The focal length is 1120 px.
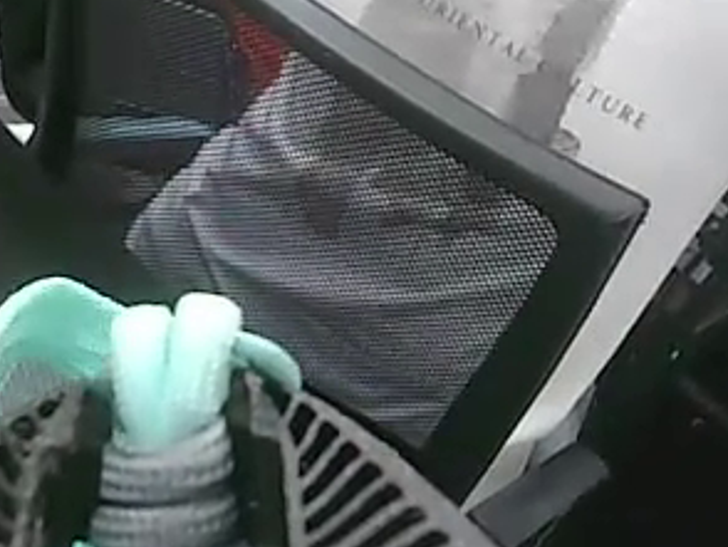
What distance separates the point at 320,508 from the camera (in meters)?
0.10

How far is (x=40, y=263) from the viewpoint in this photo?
0.59m

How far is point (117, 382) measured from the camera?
11.6 centimetres

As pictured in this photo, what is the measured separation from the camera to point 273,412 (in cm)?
11.9

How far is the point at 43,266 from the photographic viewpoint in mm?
593

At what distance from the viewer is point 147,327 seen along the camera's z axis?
11.8 centimetres

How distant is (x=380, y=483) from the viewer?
0.11 meters

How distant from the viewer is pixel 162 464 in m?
0.11
